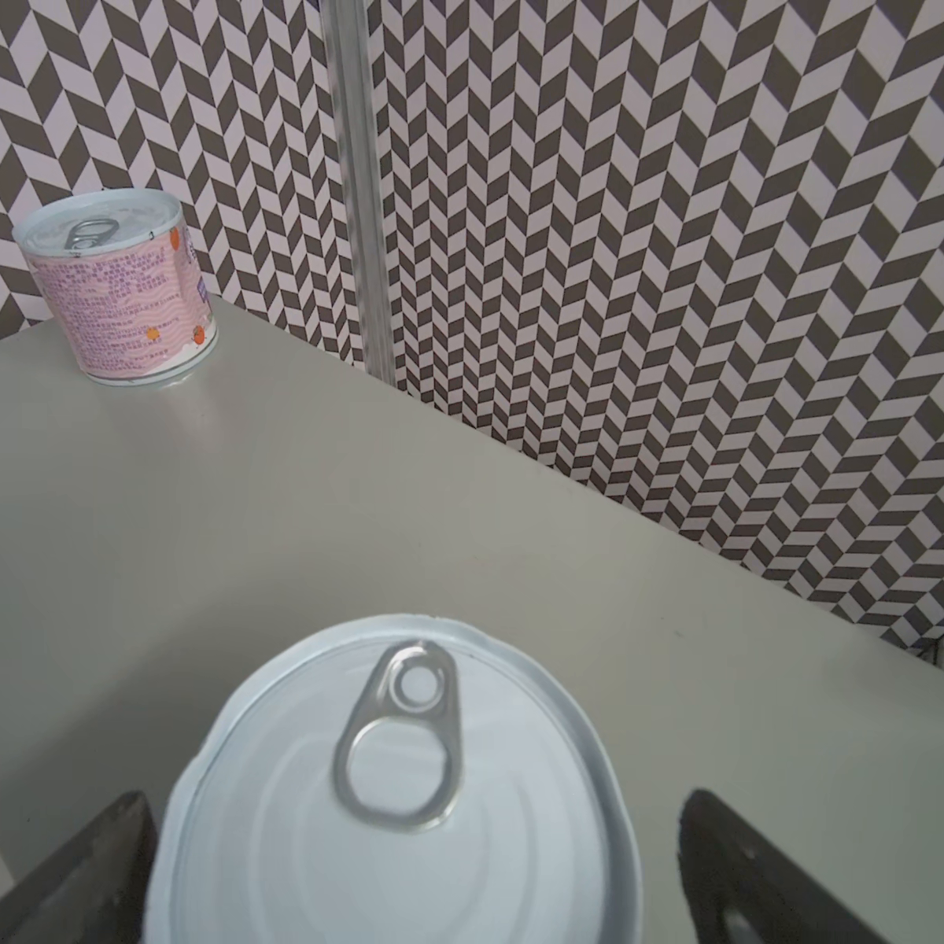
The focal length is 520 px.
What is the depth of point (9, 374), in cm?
27.8
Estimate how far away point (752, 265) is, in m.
0.457
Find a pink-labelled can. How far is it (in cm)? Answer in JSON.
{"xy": [105, 247], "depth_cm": 22.9}
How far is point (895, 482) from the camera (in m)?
0.493
